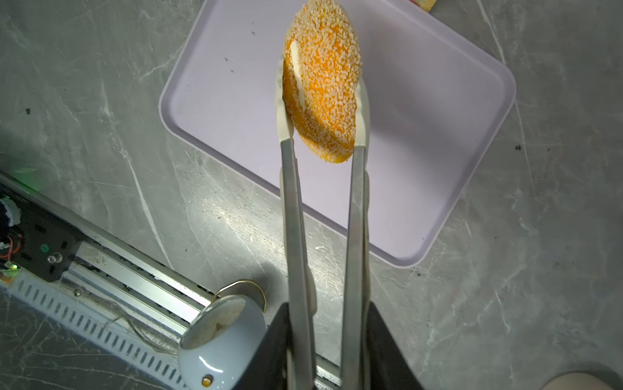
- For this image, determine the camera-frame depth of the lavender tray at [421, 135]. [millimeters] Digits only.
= 282
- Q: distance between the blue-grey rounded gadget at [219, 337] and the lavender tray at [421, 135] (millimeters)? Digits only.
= 305
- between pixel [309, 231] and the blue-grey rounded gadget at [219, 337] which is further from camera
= pixel [309, 231]
